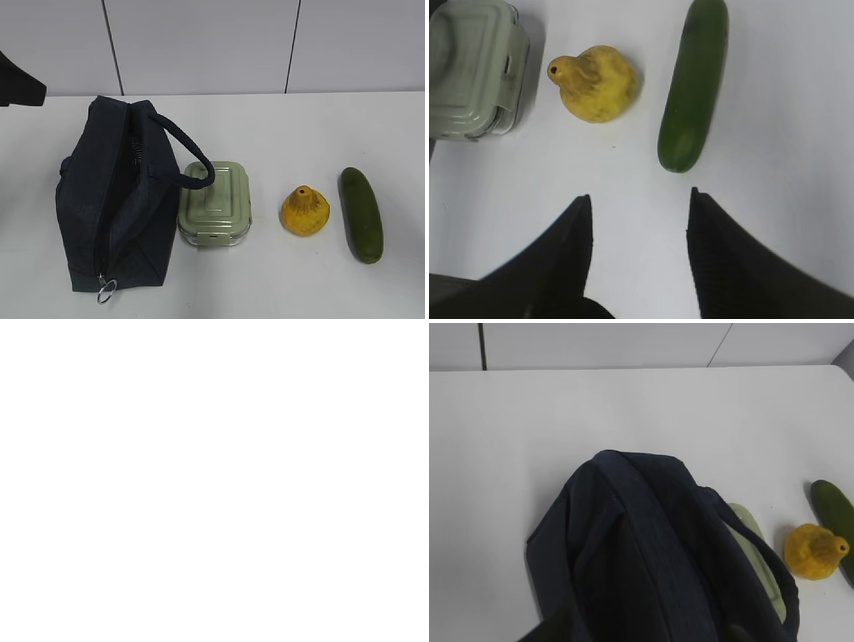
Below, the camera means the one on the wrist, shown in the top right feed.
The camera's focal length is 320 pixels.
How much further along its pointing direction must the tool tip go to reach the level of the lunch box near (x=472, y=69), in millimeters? 222 millimeters
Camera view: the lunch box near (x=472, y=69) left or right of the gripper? Left
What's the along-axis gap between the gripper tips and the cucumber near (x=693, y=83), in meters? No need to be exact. 0.18 meters
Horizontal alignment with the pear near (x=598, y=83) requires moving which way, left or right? Left
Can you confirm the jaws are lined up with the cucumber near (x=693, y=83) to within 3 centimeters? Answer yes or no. No
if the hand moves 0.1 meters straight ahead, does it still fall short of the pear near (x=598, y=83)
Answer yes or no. Yes
